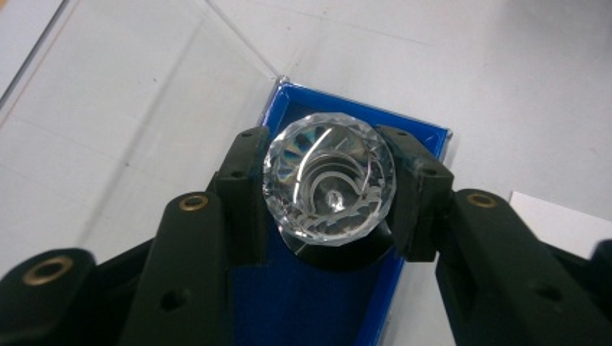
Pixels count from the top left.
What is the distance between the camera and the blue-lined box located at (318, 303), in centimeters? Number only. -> 13.1
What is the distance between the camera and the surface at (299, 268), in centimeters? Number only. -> 13.5
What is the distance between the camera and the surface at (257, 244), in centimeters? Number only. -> 8.6
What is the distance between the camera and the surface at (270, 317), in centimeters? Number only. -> 13.2
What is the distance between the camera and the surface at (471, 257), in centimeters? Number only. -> 6.7
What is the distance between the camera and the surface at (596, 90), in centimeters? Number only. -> 14.9
